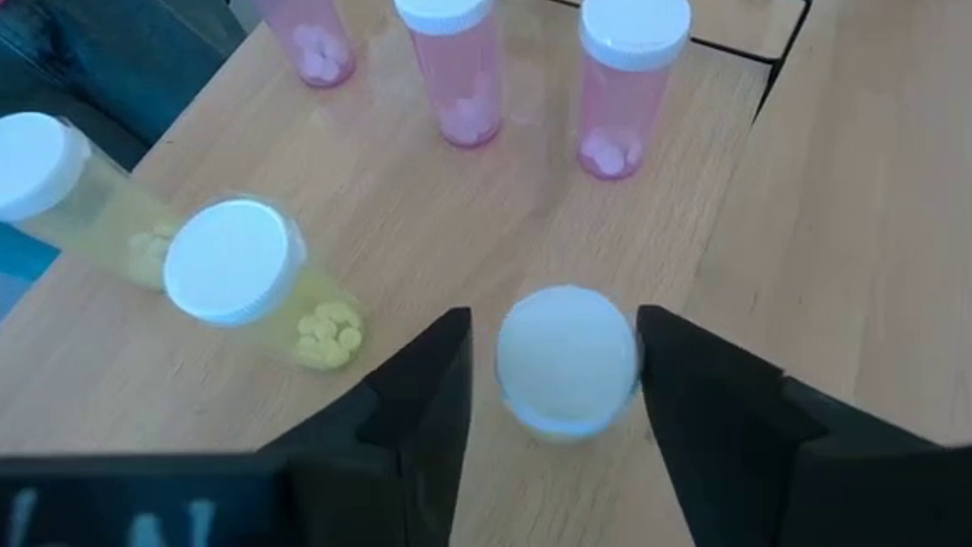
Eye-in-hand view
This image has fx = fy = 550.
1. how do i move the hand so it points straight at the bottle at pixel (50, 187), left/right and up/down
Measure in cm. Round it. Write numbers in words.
Thirteen centimetres left, two centimetres up
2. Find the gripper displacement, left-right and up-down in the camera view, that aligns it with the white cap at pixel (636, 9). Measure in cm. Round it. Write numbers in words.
Two centimetres right, six centimetres up
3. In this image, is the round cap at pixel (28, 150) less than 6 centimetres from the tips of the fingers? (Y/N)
N
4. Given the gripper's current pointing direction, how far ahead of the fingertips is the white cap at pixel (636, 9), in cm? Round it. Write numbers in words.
Five centimetres
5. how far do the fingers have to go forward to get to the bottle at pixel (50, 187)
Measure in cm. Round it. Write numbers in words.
Four centimetres
